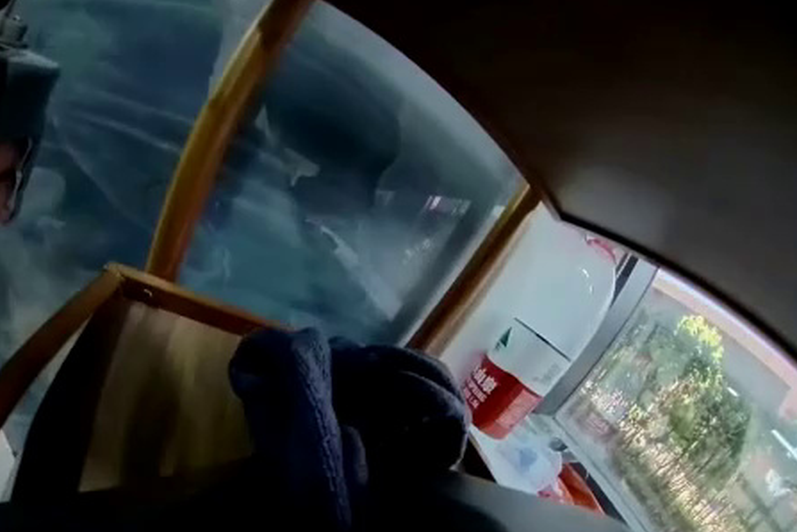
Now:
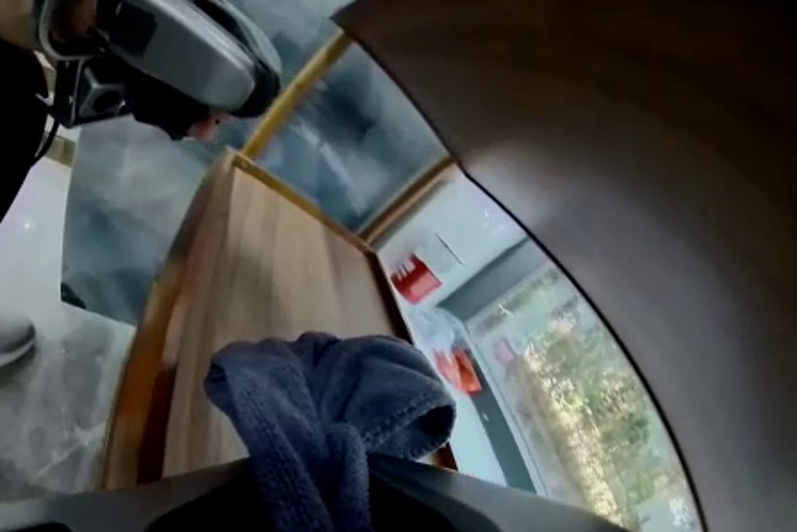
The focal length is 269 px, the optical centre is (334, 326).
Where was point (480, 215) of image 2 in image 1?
[578, 275]
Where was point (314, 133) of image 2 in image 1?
[283, 203]
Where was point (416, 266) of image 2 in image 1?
[499, 382]
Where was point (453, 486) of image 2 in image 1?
on the gripper
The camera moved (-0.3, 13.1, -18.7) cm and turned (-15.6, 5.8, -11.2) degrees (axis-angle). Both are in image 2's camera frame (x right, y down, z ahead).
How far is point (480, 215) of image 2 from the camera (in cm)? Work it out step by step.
In image 1: (578, 275)
Lens distortion: too large to triangulate
Depth ≈ 43.4 cm
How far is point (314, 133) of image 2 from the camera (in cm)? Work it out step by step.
In image 1: (283, 203)
Lens distortion: too large to triangulate
Depth ≈ 33.3 cm
